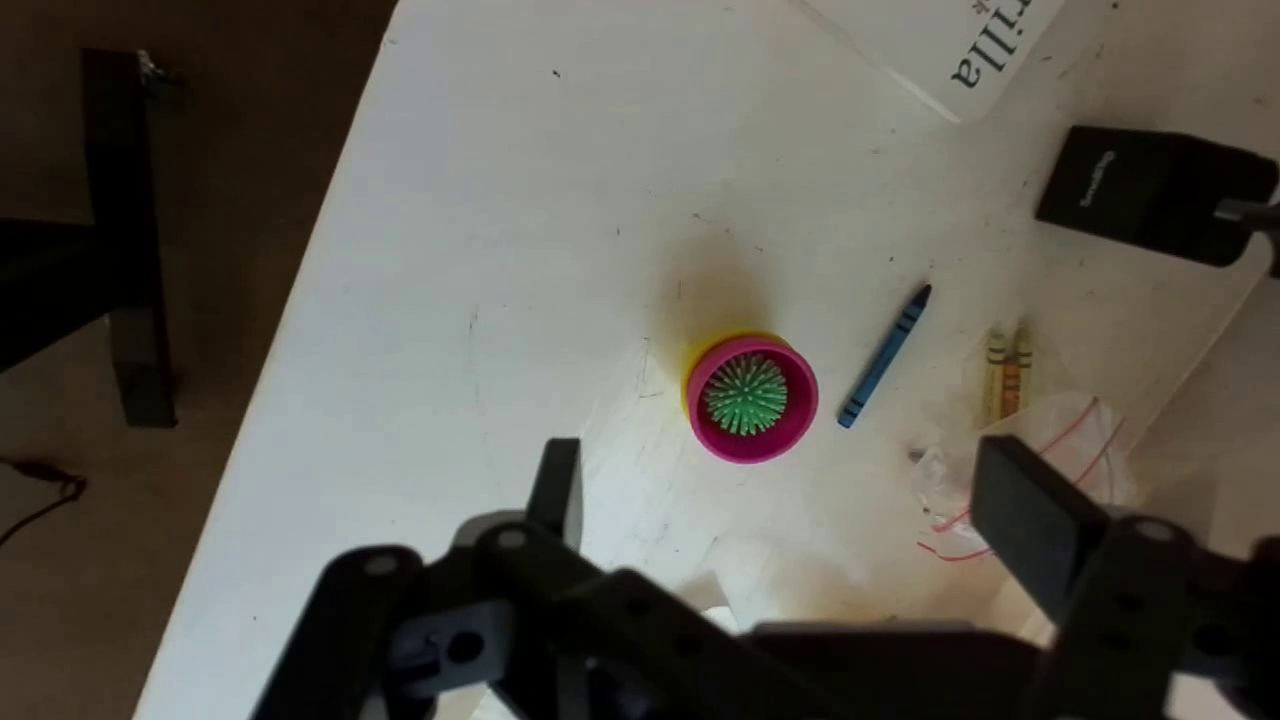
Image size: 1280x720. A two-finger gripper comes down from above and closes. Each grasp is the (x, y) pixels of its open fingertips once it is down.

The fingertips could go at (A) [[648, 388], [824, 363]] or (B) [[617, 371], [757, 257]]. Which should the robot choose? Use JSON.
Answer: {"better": "A", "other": "slips"}

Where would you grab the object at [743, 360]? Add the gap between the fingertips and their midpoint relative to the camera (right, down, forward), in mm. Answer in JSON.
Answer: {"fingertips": [[667, 423], [803, 326]], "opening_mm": 81, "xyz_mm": [43, 6, 357]}

